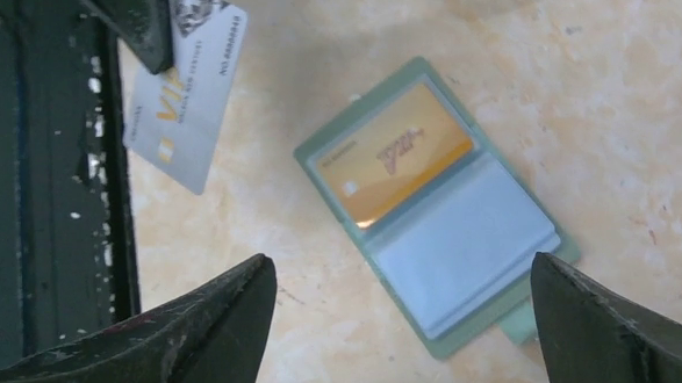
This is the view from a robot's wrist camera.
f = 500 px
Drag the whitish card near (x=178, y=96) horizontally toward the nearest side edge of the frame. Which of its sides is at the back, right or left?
Right
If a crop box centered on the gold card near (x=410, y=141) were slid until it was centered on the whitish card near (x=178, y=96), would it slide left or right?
Left
